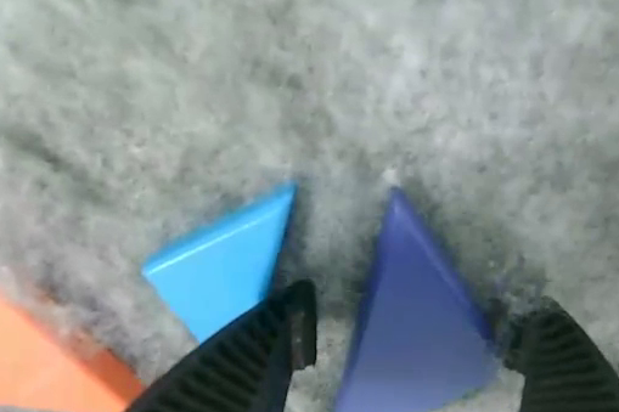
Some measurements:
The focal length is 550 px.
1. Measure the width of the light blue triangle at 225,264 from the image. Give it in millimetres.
Around 18 mm, I'd say.
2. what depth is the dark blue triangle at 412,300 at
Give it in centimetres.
11.0 cm from the camera.
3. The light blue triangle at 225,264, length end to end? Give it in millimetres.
Probably 30 mm.
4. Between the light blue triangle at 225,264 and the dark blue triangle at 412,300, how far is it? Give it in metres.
About 0.037 m apart.
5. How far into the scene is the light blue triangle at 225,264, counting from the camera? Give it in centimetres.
10.5 cm or so.
